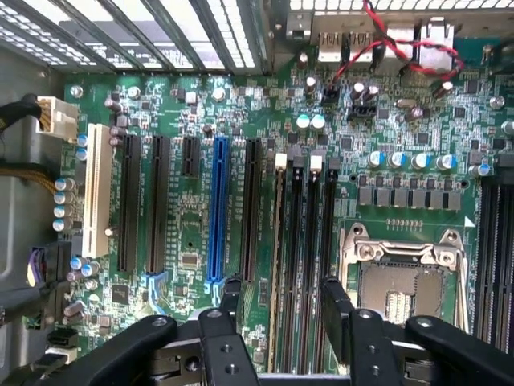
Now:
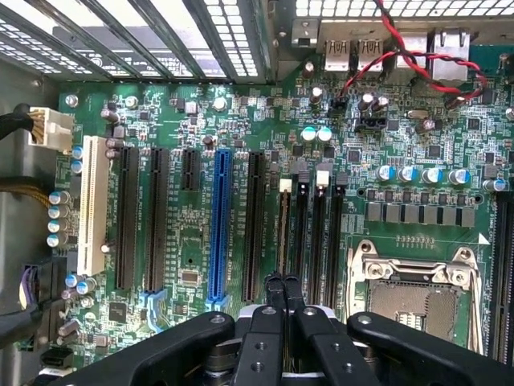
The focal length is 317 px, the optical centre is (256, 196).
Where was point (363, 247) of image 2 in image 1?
[355, 230]
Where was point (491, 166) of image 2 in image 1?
[476, 153]
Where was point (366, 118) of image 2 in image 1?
[358, 106]
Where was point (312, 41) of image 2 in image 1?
[305, 33]
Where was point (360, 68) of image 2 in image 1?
[351, 59]
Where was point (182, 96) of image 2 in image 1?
[183, 87]
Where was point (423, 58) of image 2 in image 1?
[410, 47]
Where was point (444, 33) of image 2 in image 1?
[430, 25]
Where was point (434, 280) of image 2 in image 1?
[422, 261]
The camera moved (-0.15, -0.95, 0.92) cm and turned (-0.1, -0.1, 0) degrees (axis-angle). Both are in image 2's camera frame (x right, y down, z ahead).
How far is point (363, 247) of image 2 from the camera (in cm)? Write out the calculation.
Same point in image 1: (355, 230)
Lens distortion: small
Corrected for the turn = (355, 230) rotated by (0.1, 0.1, 0) degrees = (356, 229)
Shift in y = 229 - 247 = -18 px
Pixels from centre = 229 - 196 = 33 px
Depth = (focal length * move down - pixels from centre * move ahead) / shift = (317 * (-0.95) - 33 * 0.92) / (-18) = (-301.15 - 30.36) / (-18) = -331.51 / (-18) = 18.4 cm
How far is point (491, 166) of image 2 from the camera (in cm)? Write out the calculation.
Same point in image 1: (476, 153)
Lens distortion: small
Corrected for the turn = (476, 153) rotated by (0.1, 0.1, 0) degrees = (477, 152)
Shift in x = 477 - 491 = -14 px
Pixels from centre = 477 - 256 = 221 px
Depth = (focal length * move right - pixels from centre * move ahead) / shift = (317 * (-0.15) - 221 * 0.92) / (-14) = (-47.55 - 203.32) / (-14) = -250.87 / (-14) = 17.9 cm
